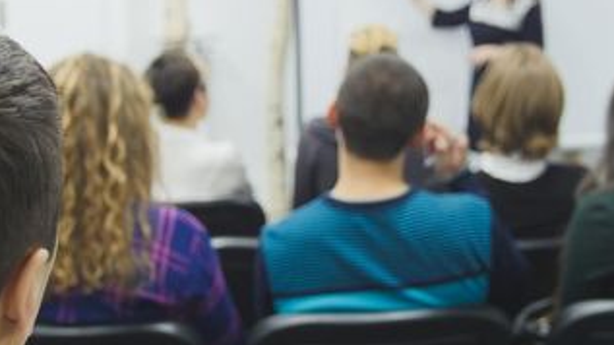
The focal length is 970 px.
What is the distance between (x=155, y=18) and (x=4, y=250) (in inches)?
179

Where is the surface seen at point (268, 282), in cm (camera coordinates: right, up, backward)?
(-8, -23, -204)

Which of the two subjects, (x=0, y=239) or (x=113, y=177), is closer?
(x=0, y=239)

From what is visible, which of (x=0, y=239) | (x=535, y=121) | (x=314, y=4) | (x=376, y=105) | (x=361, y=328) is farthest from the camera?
(x=314, y=4)

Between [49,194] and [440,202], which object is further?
[440,202]

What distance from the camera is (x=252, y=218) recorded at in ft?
9.63

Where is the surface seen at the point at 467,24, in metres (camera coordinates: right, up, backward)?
(0.88, 0.81, -5.28)

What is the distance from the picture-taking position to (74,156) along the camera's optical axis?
6.47 ft

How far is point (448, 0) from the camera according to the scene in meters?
5.33

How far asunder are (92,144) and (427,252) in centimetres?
72

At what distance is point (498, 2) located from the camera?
17.3ft

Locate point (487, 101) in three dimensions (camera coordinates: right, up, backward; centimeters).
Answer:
(53, 21, -281)

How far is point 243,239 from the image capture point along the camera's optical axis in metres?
2.74

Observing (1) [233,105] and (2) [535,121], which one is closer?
(2) [535,121]

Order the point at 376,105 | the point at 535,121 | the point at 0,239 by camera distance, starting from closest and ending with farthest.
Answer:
the point at 0,239 → the point at 376,105 → the point at 535,121

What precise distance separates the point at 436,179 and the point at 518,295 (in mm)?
778

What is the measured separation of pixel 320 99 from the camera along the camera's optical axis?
520cm

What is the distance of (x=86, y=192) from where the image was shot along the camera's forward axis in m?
1.93

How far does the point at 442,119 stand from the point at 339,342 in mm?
3675

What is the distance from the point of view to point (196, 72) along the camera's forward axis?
128 inches

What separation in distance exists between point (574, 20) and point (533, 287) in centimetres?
344

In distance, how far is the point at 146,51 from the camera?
511cm

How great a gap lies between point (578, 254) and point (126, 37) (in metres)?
3.32
